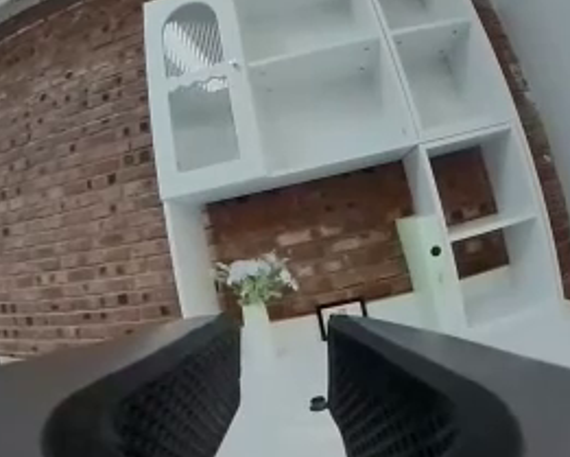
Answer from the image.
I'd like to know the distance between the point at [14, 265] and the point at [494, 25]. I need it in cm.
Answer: Somewhere around 244.1 cm.
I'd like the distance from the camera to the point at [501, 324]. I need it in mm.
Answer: Close to 794 mm.
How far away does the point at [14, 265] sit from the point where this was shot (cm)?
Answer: Approximately 133.7 cm.
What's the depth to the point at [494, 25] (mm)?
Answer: About 1079 mm from the camera.
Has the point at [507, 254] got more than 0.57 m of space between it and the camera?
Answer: Yes
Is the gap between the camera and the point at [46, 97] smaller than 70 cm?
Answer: No
